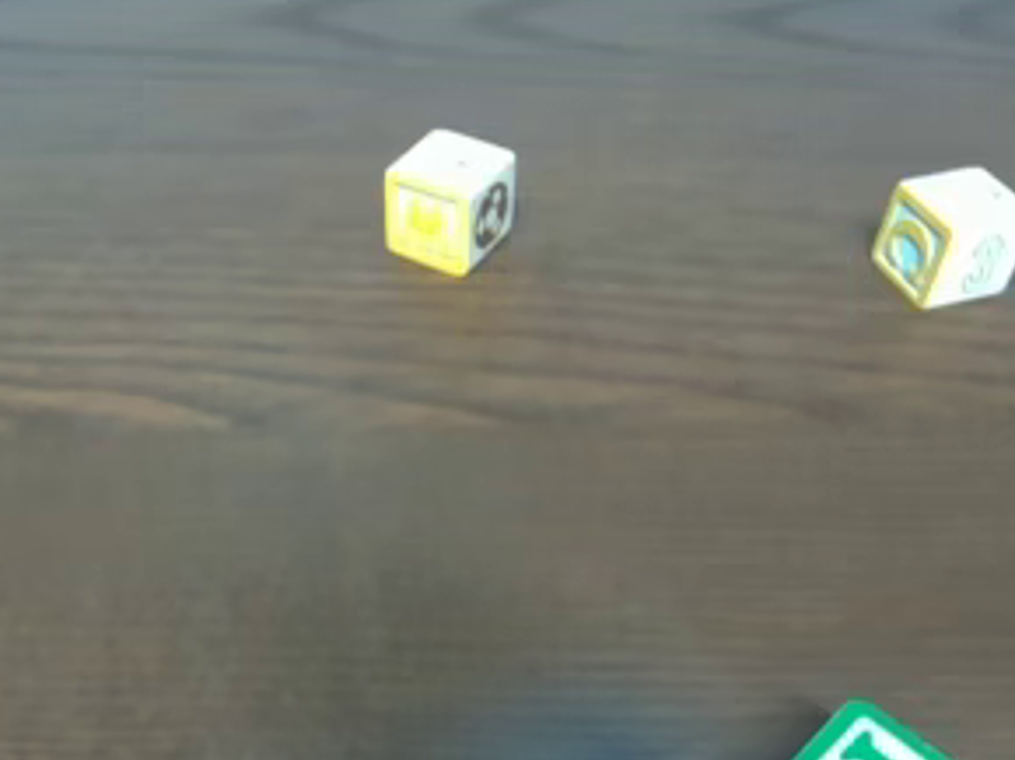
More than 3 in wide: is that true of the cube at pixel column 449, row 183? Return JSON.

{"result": false}

